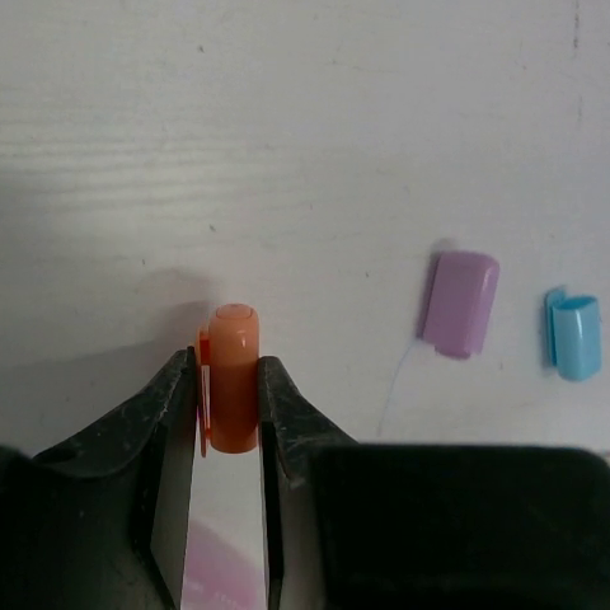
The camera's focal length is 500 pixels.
Question: Tell me: the purple cap at pixel (x=459, y=303) or the small orange cap at pixel (x=233, y=374), which is nearer the camera?
Answer: The small orange cap.

Question: Longest visible extent of the blue cap at pixel (x=576, y=333)? [centimeters] No need to be exact.
Answer: 4 cm.

Question: Estimate depth: the blue cap at pixel (x=576, y=333). [centimeters] No need to be exact.
Answer: 24 cm.

Question: How far is the small orange cap at pixel (x=233, y=374) located from the purple cap at pixel (x=459, y=303)? [centimeters] No need to be exact.
Answer: 11 cm.

